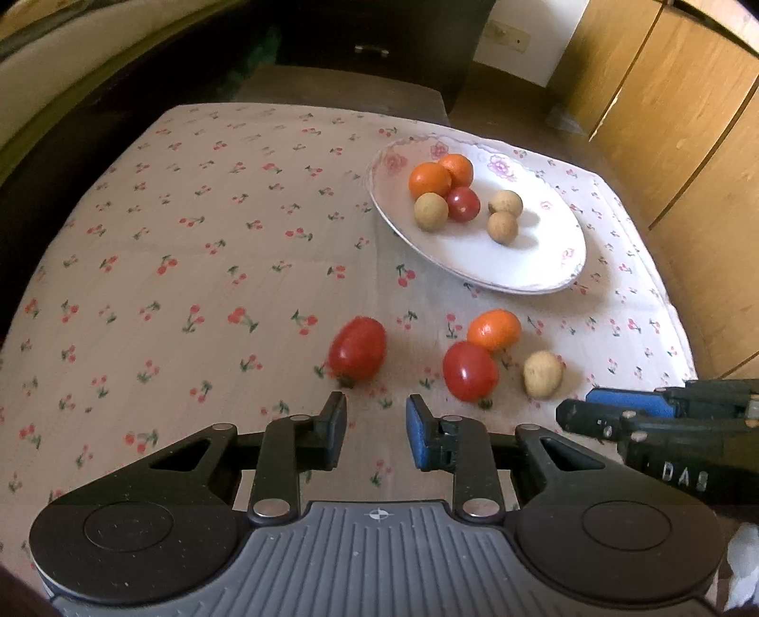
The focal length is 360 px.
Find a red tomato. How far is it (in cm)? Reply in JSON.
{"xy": [357, 349], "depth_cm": 18.2}
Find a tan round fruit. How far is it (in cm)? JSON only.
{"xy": [543, 374], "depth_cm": 19.8}
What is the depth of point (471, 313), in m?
0.24
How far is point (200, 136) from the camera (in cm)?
28.8
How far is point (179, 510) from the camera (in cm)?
5.3
